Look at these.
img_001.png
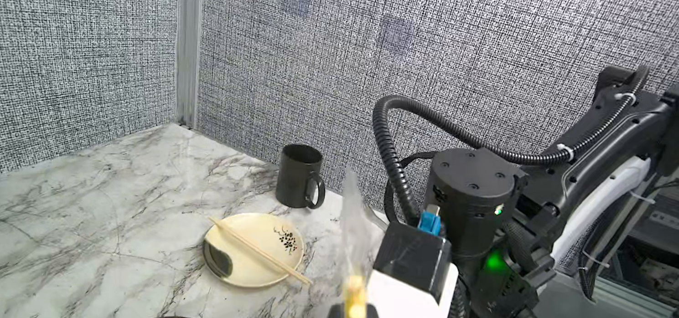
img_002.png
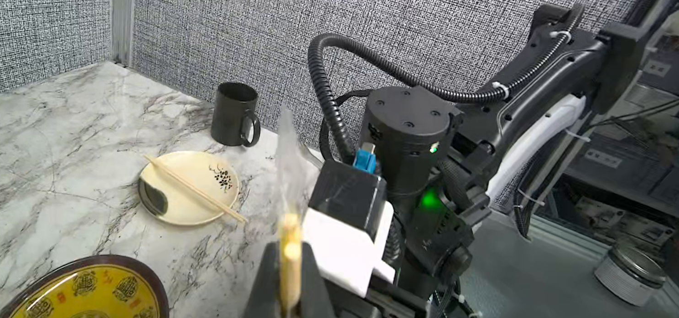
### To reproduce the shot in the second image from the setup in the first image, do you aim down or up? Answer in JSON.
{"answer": "down"}

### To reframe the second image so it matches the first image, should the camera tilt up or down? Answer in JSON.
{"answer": "up"}

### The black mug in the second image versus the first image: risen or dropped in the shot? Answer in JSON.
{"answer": "risen"}

